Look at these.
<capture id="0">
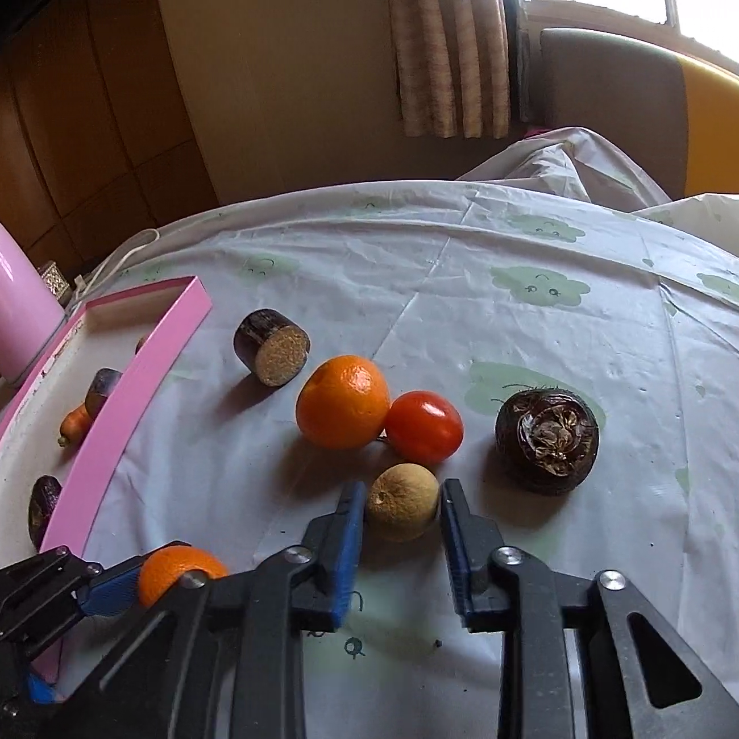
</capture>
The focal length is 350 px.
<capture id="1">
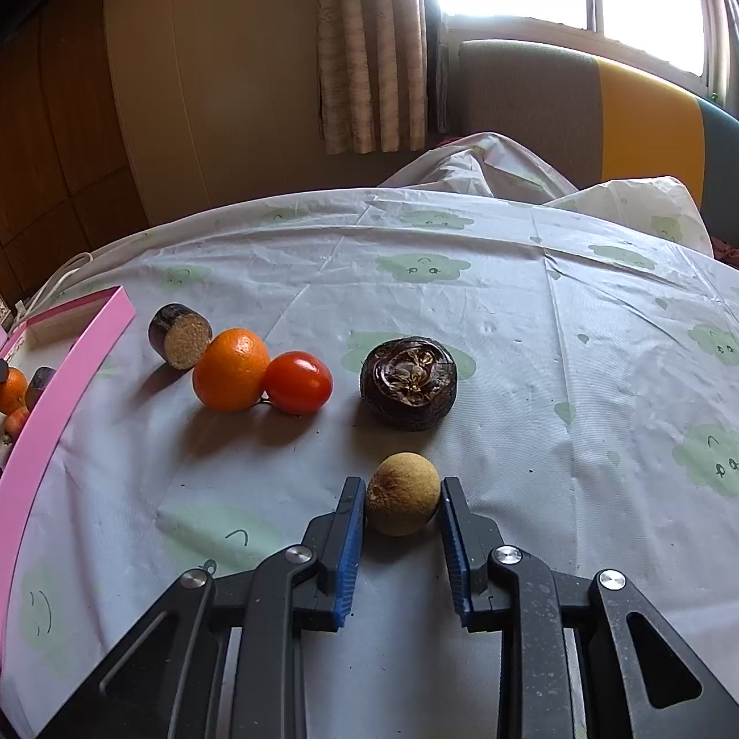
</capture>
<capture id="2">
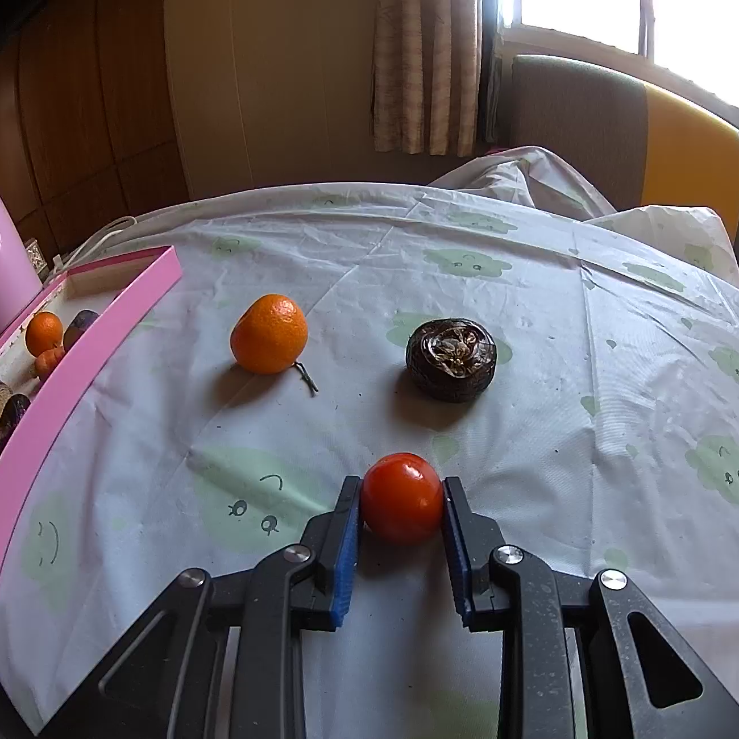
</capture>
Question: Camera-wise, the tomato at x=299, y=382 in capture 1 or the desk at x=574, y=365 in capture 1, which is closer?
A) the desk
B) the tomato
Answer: B)

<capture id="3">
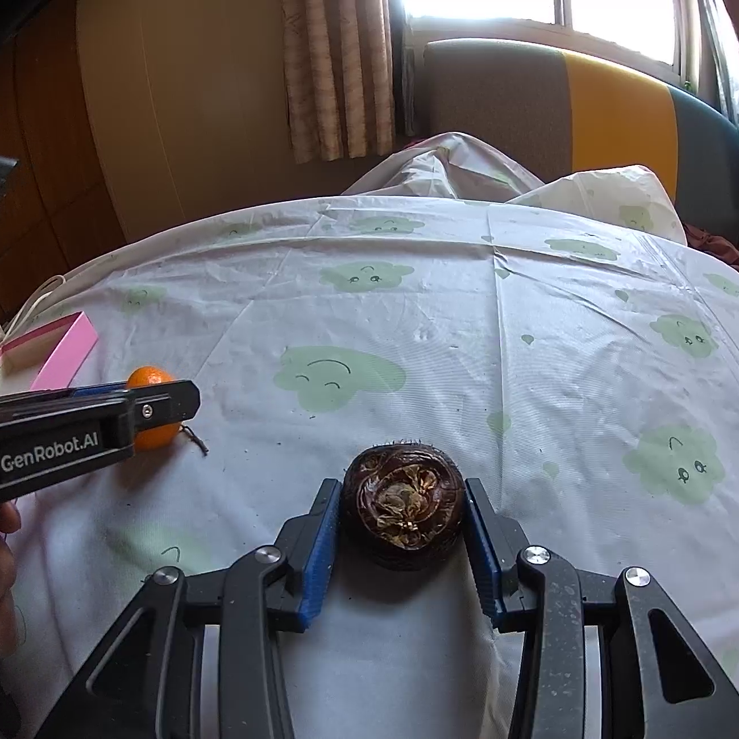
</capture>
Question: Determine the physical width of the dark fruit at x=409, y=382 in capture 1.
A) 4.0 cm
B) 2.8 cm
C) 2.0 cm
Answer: A)

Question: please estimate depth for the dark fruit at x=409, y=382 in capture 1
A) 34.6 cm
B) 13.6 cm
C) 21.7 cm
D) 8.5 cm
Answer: B)

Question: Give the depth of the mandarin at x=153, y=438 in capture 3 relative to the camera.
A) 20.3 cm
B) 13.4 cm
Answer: B)

